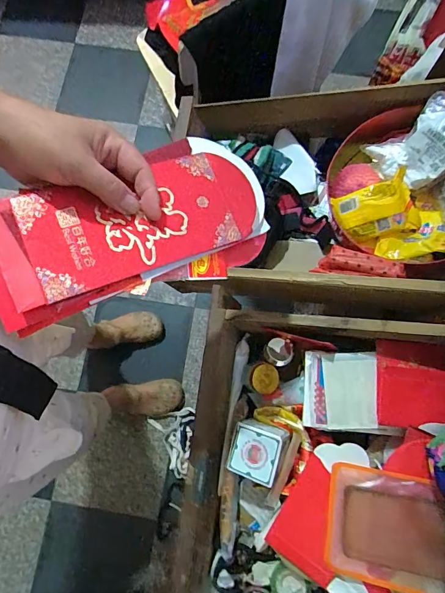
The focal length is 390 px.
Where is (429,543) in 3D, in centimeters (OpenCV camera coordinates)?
(21.4, 25.6, 40.3)

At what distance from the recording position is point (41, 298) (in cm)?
28.4

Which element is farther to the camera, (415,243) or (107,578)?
(107,578)

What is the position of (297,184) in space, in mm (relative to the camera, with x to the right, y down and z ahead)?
(114, -168, 585)

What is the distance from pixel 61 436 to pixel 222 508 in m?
0.221

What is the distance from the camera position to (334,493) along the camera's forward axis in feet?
1.454

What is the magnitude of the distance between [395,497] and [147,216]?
393mm

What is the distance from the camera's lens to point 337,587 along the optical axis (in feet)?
1.430

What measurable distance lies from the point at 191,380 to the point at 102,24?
1360 millimetres

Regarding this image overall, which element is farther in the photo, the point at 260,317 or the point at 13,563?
the point at 13,563

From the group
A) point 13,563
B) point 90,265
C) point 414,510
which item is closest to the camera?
point 90,265

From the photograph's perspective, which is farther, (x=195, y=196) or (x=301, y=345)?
(x=301, y=345)

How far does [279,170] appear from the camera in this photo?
60.7 centimetres

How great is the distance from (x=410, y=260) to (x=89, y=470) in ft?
3.396

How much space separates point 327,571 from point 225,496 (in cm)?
13.8

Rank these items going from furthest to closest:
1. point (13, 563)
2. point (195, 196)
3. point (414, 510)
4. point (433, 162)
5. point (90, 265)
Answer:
point (13, 563)
point (433, 162)
point (414, 510)
point (195, 196)
point (90, 265)

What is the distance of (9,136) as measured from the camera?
275mm

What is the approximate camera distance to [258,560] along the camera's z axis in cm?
47.8

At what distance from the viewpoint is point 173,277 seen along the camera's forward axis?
32.2 centimetres

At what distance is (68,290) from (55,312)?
0.019 meters

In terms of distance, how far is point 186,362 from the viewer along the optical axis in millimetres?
1191

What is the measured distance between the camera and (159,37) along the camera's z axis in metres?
0.946

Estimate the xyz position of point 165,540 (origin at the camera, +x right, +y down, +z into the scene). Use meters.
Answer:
(-0.157, 0.671, 1.070)
